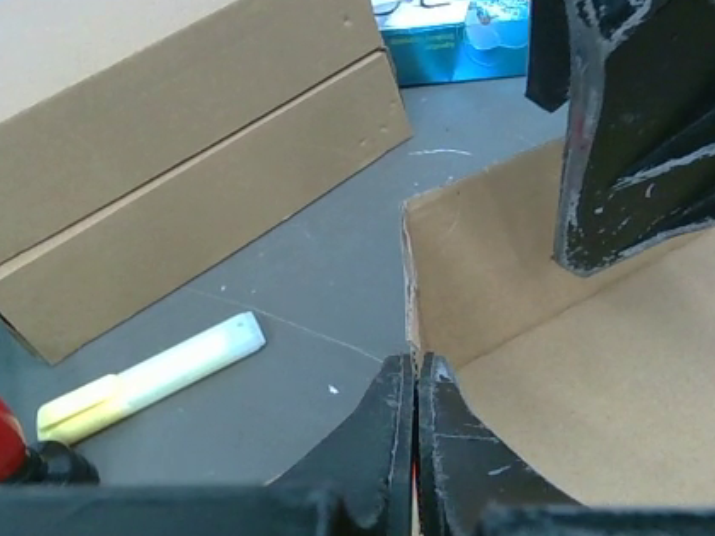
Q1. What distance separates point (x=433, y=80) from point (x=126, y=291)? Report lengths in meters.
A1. Just about 0.252m.

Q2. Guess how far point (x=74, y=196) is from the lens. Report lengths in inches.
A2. It's roughly 13.7in from the lens.

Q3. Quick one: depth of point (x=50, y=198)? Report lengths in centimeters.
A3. 34.4cm or so.

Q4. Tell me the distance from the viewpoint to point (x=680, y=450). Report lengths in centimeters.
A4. 21.0cm, roughly.

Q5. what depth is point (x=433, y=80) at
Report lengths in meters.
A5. It's 0.475m away.

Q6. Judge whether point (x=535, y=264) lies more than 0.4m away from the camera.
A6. No

